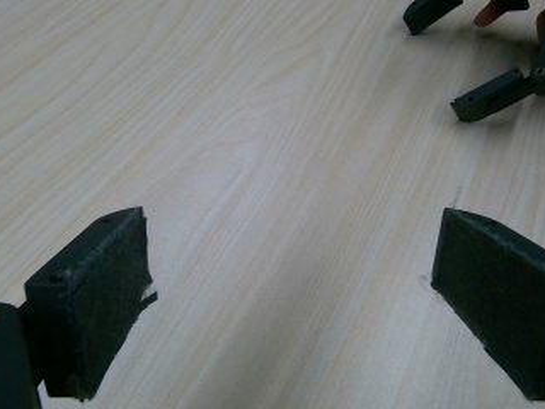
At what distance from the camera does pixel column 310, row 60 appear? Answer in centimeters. 27.8 centimeters
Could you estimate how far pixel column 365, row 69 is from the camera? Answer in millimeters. 278 millimeters
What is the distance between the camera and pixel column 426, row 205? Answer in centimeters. 22.0 centimeters
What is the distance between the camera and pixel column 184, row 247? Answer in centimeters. 19.4 centimeters
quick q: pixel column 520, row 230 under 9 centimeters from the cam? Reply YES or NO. NO
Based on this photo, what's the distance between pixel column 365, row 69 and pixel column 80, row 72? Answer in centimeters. 20.6 centimeters
